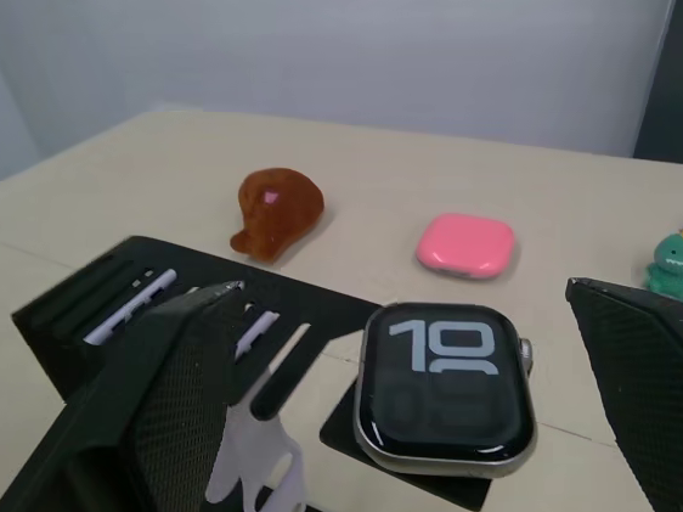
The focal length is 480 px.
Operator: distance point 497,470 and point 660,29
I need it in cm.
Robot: Approximately 73.6 cm.
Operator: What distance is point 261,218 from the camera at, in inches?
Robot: Approximately 17.3 in.
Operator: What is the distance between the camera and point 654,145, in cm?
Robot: Approximately 62.0 cm.
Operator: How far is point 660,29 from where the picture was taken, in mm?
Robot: Approximately 609 mm.
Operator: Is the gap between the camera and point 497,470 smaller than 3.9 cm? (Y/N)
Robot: N.
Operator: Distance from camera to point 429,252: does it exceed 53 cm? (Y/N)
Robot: N.
